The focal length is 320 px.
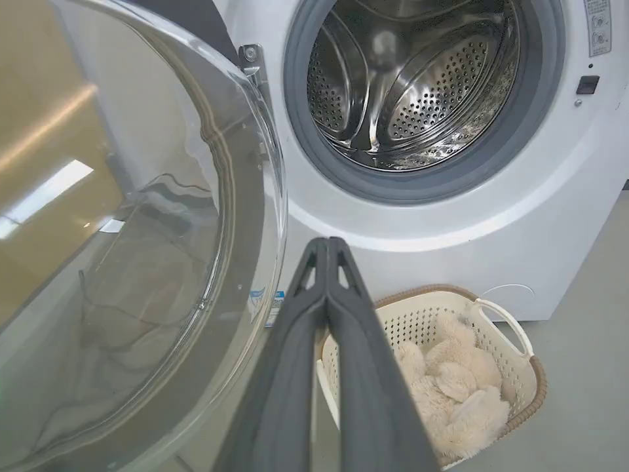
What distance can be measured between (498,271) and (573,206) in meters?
0.156

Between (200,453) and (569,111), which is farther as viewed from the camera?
(200,453)

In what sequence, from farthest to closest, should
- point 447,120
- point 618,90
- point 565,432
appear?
point 447,120 > point 565,432 > point 618,90

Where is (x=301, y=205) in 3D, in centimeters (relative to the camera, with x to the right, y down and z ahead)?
(-2.1, -4.6, 50.1)

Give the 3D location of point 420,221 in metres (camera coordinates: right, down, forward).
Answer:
(0.168, -0.022, 0.503)

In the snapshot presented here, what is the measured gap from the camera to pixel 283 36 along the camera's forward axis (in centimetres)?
36.1

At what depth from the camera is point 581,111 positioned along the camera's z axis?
376mm

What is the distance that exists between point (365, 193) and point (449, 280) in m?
0.226

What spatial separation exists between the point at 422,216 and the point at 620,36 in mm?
318

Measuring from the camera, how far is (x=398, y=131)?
0.796 meters

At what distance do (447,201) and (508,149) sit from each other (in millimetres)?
109

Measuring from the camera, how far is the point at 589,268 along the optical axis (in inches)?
28.93

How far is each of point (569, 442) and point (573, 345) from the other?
197 millimetres

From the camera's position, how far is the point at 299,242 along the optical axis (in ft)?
1.662

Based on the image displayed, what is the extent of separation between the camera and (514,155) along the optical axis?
0.425 metres

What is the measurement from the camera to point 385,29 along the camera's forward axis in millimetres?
659

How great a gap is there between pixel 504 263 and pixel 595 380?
28.8cm

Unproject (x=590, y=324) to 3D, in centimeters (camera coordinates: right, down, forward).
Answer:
(57.6, 18.6, 62.5)

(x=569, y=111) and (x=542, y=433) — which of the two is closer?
(x=569, y=111)

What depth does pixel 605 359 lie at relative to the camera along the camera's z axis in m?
0.563

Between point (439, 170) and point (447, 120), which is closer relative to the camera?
point (439, 170)

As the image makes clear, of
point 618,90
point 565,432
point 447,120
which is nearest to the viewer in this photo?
point 618,90

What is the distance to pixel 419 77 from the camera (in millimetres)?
715
